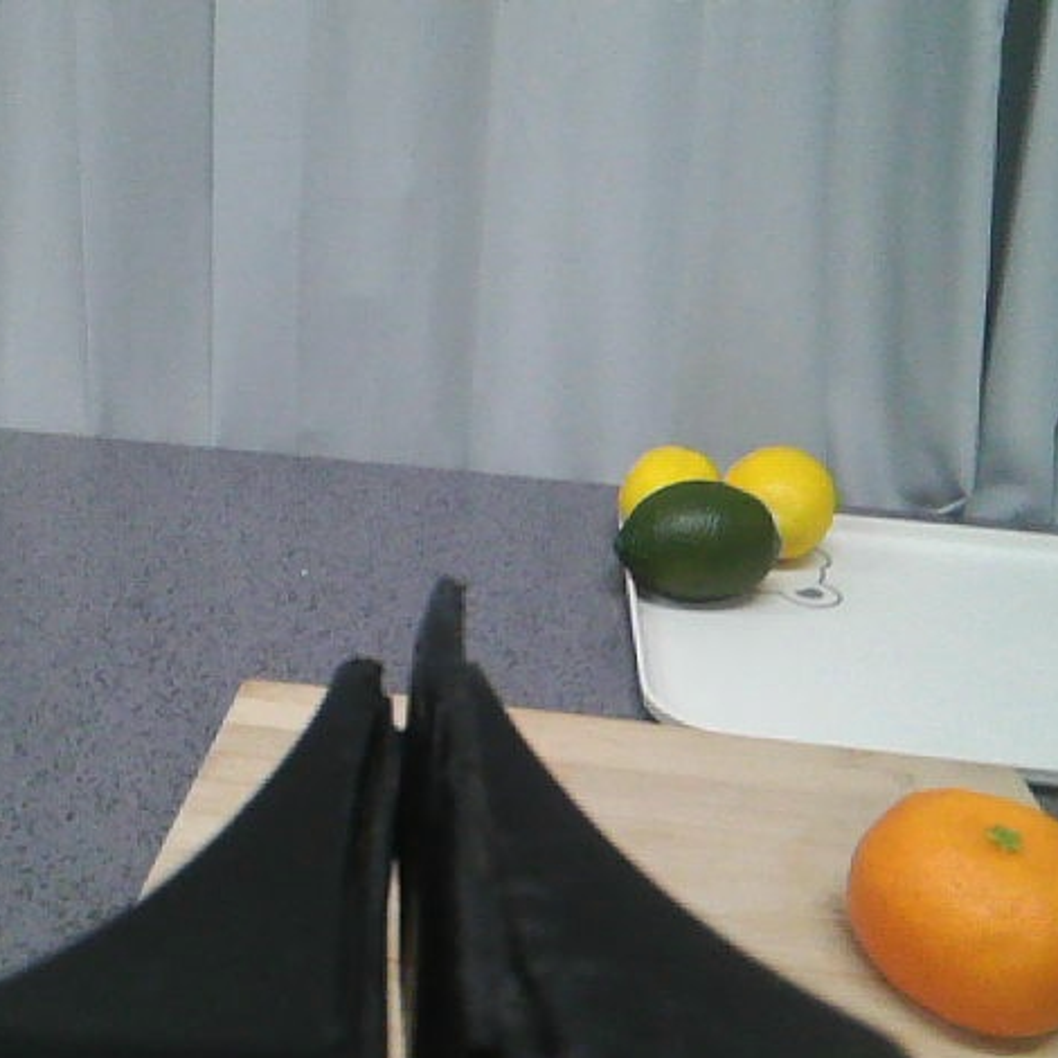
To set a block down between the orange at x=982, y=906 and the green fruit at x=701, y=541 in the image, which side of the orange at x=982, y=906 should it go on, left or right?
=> Left.
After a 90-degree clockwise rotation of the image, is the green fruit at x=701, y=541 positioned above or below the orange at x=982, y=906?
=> Above.
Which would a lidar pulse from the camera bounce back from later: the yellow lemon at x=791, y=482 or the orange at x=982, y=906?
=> The yellow lemon.
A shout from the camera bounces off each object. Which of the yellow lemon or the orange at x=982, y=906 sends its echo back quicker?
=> The orange.
